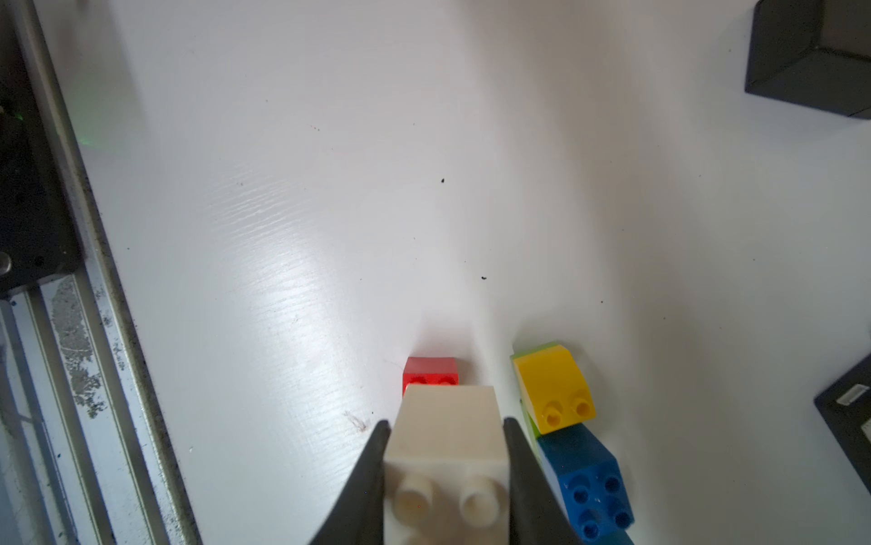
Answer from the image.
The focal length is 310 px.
- the yellow brick at (555, 388) grip opening (centimeters): 3.5
